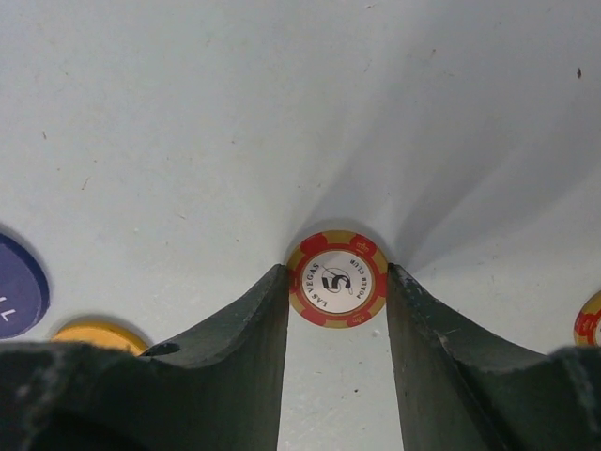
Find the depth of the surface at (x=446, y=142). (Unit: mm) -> About 130 mm
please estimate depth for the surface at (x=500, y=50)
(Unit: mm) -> About 118 mm
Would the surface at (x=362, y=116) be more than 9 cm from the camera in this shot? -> Yes
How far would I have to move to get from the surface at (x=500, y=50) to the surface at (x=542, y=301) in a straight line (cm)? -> About 9.3 cm
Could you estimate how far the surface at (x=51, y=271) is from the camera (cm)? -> About 16.4 cm
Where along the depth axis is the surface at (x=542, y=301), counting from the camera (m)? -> About 0.145 m
